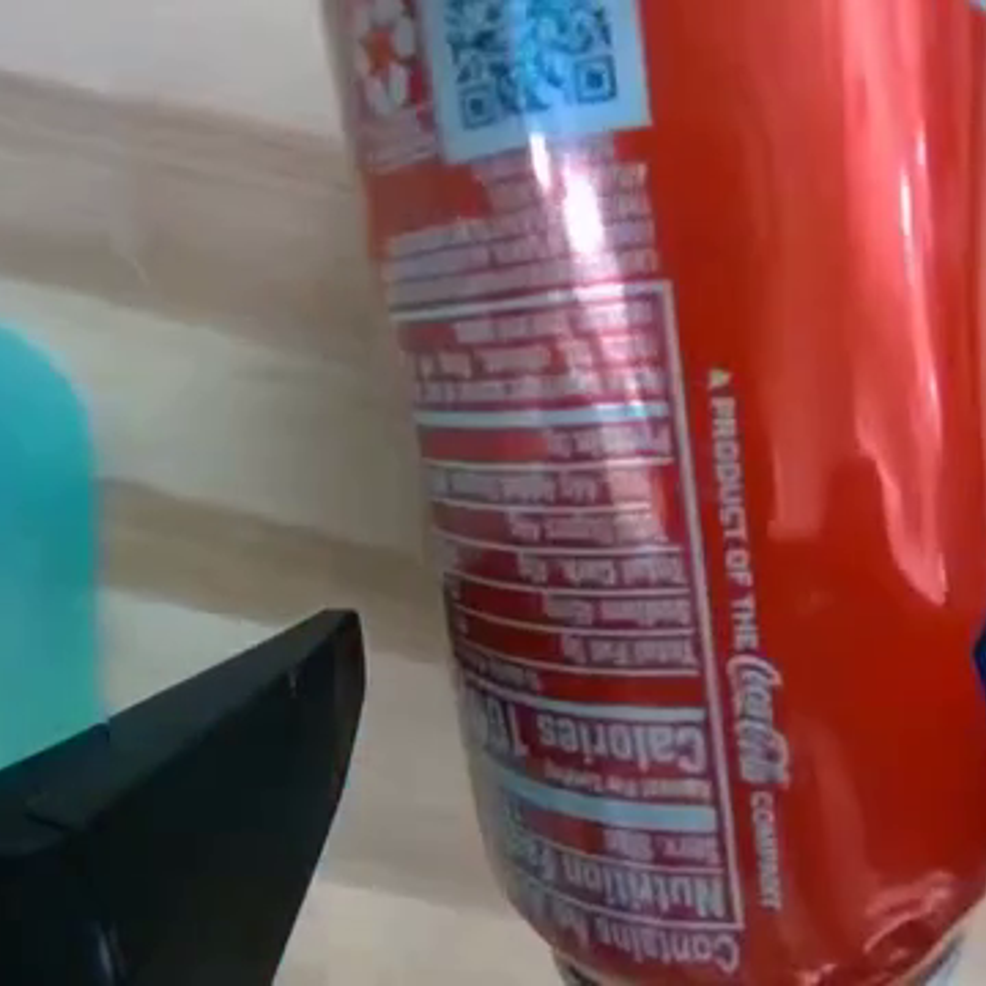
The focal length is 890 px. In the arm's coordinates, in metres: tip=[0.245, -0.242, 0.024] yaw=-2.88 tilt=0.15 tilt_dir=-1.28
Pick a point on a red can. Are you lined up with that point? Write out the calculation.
Red can: pixel (716, 469)
Where the gripper would land: (695, 645)
Error right in the picture ≈ -0.002 m
Error up in the picture ≈ 0.028 m
Picture right, in the arm's axes = (cos(yaw), sin(yaw)) = (cos(-2.88), sin(-2.88)) = (-0.966, -0.259)
Picture up, in the arm's axes = (-sin(yaw), cos(yaw)) = (0.259, -0.966)
Move = error right * picture right + error up * picture up = -0.002 * (-0.966, -0.259) + 0.028 * (0.259, -0.966) = (0.009, -0.027) m
Goal = tip + move = (0.245, -0.242) + (0.009, -0.027) = (0.254, -0.269) m
Distance to move = sqrt(0.009^2 + (-0.027)^2) = 0.028 m
Lined up (within 0.02 m)? 0.028 >= 0.02, so no
